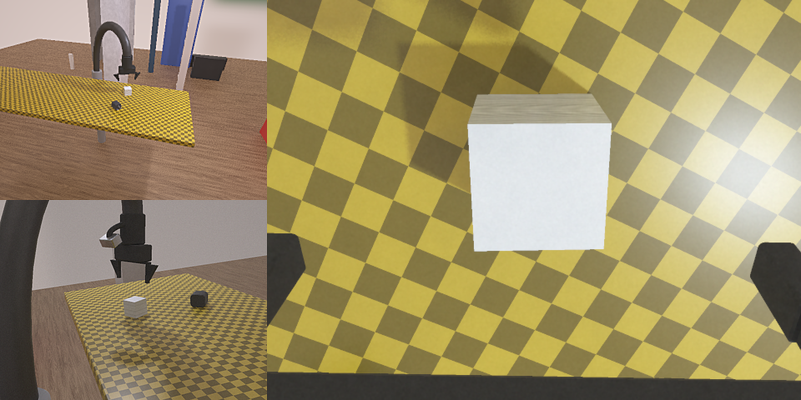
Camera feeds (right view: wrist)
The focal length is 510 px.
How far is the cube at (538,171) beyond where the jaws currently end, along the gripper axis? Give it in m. 0.056 meters
